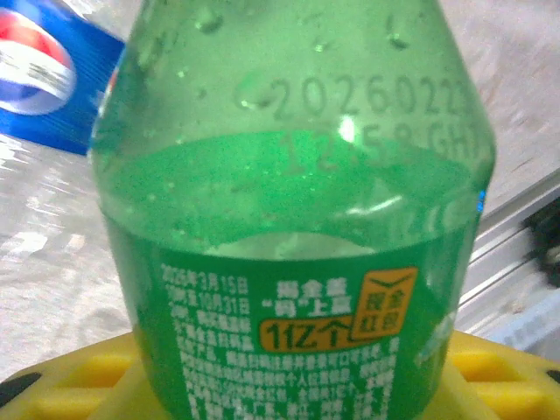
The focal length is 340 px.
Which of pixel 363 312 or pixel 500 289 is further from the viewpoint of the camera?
pixel 500 289

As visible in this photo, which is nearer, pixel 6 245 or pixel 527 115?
pixel 6 245

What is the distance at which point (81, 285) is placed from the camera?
179mm

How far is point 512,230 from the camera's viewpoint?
0.814 ft

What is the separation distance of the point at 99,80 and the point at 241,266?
0.11 meters

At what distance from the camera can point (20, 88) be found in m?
0.10

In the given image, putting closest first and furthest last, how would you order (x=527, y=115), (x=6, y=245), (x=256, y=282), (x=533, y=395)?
(x=256, y=282), (x=533, y=395), (x=6, y=245), (x=527, y=115)

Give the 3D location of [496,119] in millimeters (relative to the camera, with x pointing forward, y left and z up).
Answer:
(218, -136, 59)

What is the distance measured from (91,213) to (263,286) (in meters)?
0.17

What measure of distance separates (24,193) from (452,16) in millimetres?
242

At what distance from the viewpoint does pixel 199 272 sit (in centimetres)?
3.2

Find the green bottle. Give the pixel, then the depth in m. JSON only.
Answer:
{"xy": [289, 262], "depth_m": 0.030}

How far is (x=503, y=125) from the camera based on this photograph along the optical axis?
0.22 m

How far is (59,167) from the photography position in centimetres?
16.1

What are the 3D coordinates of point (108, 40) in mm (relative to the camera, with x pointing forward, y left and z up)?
(110, 57, 55)

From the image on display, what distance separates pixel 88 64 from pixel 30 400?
0.10m

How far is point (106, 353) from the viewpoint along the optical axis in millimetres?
71

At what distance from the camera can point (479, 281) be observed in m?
0.25
